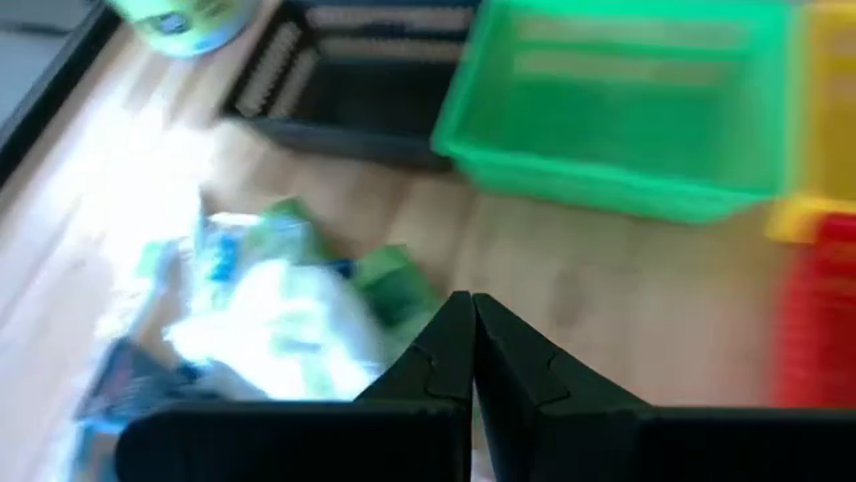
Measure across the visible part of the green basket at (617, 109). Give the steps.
Physical size ~ 15.6 cm
Edge pixels: (445, 105), (788, 112)
Apparent size = sqrt((788 - 445)**2 + (112 - 105)**2) = 343 px
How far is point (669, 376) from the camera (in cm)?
20.7
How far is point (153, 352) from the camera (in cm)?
27.4
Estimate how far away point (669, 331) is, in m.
0.21
